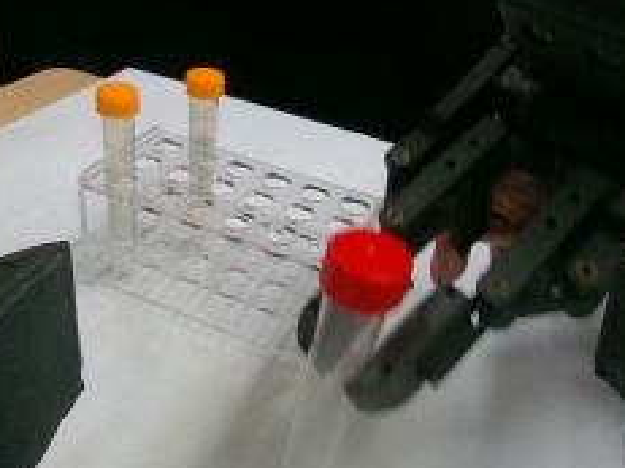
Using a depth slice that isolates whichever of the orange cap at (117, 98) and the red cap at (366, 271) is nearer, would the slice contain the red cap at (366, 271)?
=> yes
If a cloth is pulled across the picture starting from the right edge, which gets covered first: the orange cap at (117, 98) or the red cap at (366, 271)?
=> the red cap
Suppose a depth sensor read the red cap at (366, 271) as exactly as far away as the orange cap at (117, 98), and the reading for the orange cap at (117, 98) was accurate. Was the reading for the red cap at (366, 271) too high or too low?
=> too high
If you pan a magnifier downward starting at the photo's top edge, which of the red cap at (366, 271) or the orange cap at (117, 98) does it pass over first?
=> the orange cap
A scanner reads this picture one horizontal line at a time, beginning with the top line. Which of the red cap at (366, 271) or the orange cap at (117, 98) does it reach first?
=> the orange cap
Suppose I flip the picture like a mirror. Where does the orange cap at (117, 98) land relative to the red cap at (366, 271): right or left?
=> right
